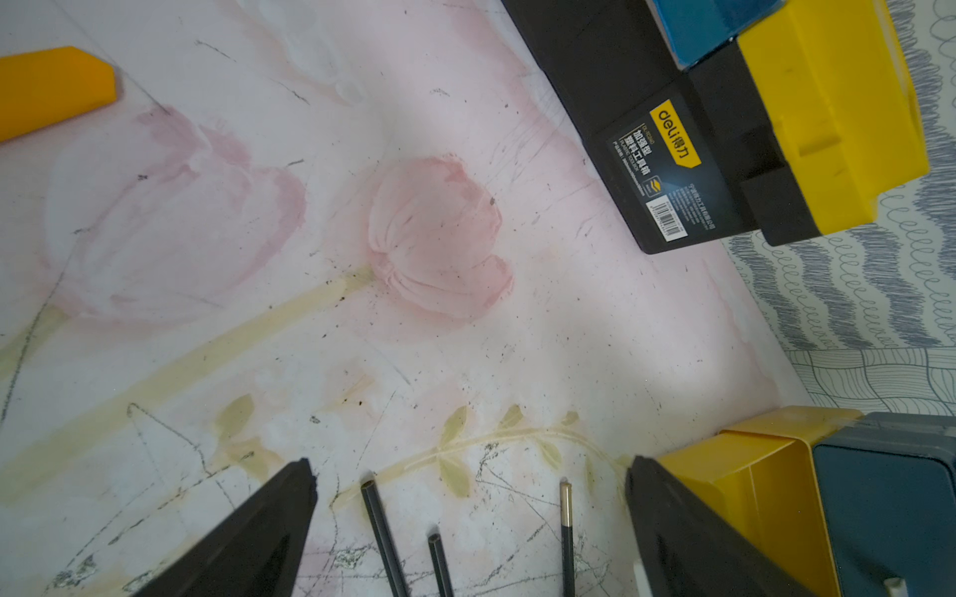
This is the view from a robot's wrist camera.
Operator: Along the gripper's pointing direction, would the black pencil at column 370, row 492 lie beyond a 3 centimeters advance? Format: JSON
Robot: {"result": true}
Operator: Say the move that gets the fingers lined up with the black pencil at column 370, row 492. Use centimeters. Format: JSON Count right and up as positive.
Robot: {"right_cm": -5, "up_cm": -8}
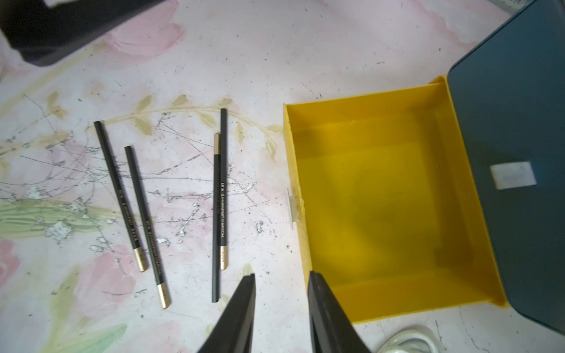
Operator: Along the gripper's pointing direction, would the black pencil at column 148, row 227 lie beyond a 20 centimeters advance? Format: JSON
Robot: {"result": false}
